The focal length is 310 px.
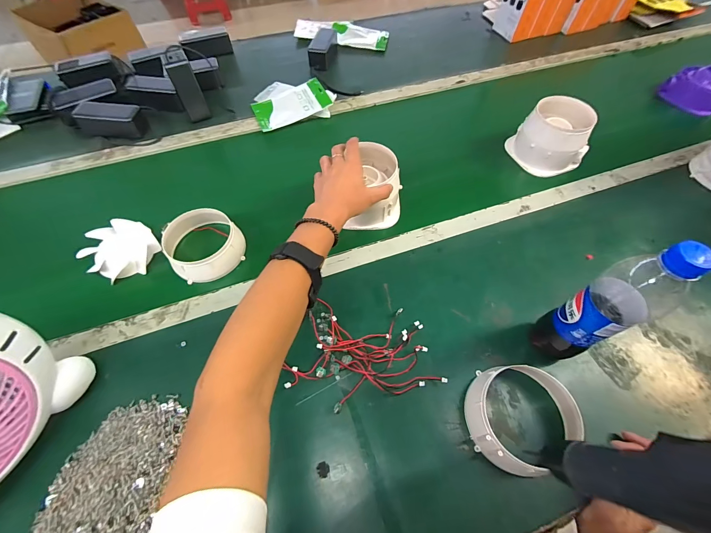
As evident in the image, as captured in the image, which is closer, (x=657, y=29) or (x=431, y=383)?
(x=431, y=383)

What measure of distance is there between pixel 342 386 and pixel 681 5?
5.459ft

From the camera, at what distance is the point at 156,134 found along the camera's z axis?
72.6 cm

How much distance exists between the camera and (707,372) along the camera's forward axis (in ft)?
1.415

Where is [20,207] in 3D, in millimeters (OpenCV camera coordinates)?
(-729, -128, 668)

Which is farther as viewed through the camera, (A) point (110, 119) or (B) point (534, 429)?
(A) point (110, 119)

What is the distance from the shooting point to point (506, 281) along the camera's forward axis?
1.665 feet

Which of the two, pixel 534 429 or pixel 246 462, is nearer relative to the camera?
pixel 246 462

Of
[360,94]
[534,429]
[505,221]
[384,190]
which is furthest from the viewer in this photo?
[360,94]

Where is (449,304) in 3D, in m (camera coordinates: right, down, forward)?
(0.149, 0.061, 0.485)

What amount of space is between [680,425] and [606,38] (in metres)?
1.236

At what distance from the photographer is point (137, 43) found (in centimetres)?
159.8

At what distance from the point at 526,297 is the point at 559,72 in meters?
0.764

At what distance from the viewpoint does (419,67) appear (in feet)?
3.194

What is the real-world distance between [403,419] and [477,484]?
0.108m

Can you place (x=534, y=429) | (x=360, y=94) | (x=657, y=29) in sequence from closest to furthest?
(x=534, y=429) → (x=360, y=94) → (x=657, y=29)

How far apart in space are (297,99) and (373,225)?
410mm

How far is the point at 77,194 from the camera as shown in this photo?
0.694 m

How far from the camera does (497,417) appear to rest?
401mm

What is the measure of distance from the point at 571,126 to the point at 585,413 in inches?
22.08

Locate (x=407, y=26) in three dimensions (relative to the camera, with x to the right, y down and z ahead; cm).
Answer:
(16.6, -76.9, 98.0)

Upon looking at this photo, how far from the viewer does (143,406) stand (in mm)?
403

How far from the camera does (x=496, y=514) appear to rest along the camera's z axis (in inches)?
13.61
